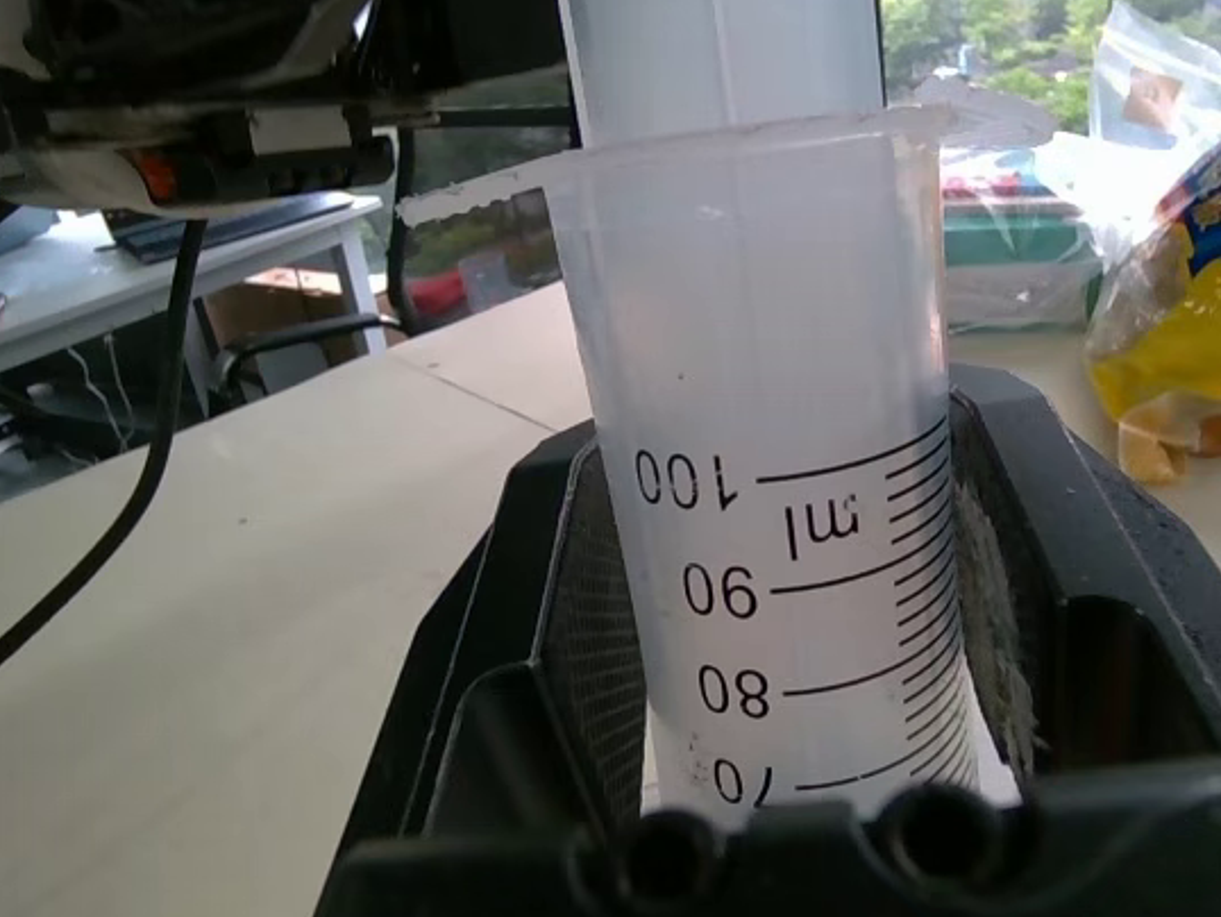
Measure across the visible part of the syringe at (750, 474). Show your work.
True size ≈ 3.0 cm
Edges: (610, 489), (949, 455)
Apparent size = √((949 - 610)² + (489 - 455)²) = 341 px
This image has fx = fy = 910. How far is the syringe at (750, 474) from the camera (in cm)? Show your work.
Depth = focal length × true size / apparent size = 910 × 3.0 / 341 = 8.0 cm
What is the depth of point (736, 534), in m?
0.076
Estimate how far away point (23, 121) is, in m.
0.153
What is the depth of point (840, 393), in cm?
7.4
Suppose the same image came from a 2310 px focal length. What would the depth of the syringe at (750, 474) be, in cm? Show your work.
Depth = focal length × true size / apparent size = 2310 × 3.0 / 341 = 20.3 cm
